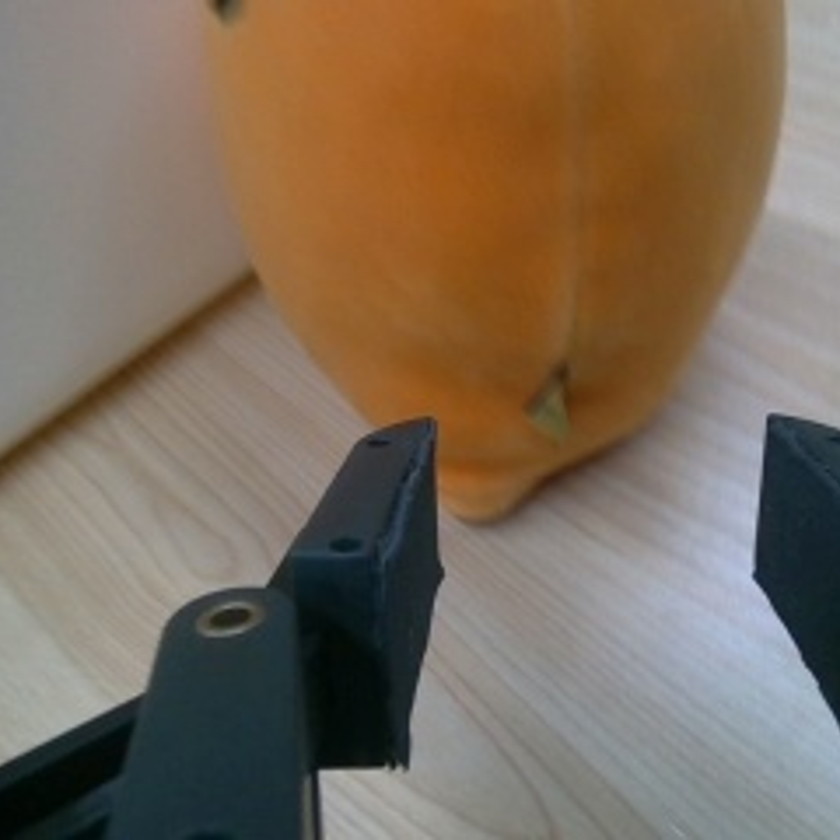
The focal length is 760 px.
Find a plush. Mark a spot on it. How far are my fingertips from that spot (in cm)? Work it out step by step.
Where the fingertips would meet: pixel (593, 478), depth ~ 11.2 cm
Plush: pixel (502, 152), depth ~ 11.1 cm
Ahead = object depth - fingertip depth = 11.1 - 11.2 = -0.1 cm
Right of the fingertips ~ -1.3 cm
Down from the fingertips ~ -4.8 cm
Distance = sqrt(ahead**2 + right**2 + down**2) = sqrt((-0.1)**2 + (-1.3)**2 + (-4.8)**2) = 5.0 cm
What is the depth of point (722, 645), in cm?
16.3
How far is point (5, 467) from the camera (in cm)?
19.6
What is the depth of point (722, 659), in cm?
16.1
